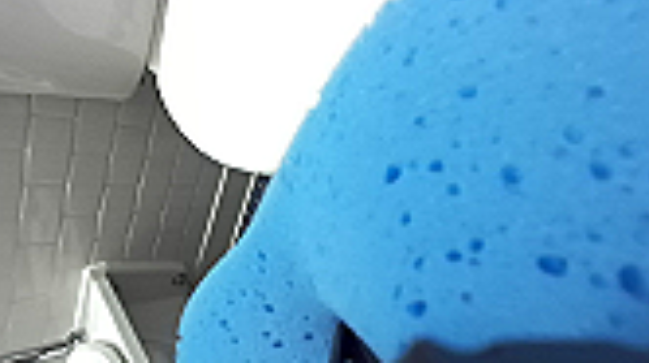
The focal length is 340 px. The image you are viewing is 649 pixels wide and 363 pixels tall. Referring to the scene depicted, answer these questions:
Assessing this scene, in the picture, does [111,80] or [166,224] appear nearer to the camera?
[111,80]

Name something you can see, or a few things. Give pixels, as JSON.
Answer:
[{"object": "bright blue sponge", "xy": [467, 201]}]

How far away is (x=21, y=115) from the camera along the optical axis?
65.6 centimetres

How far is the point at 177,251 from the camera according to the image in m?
1.06

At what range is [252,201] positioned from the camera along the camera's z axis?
3.774ft

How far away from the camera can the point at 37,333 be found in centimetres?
87.2

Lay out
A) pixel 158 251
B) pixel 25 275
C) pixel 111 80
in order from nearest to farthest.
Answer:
1. pixel 111 80
2. pixel 25 275
3. pixel 158 251

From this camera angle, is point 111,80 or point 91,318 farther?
point 91,318

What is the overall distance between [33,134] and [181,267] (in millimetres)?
551

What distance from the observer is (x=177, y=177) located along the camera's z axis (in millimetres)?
942

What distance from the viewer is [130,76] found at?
0.59m

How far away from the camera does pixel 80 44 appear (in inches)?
20.77

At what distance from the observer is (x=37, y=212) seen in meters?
0.75

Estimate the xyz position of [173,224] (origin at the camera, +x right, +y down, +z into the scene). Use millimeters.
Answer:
(-449, 128, 1004)

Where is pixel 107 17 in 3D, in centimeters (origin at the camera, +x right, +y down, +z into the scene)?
(-34.6, -26.2, 53.2)

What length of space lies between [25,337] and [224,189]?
2.084 ft

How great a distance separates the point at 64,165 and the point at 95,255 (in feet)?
0.90

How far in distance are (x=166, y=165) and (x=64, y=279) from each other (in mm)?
388
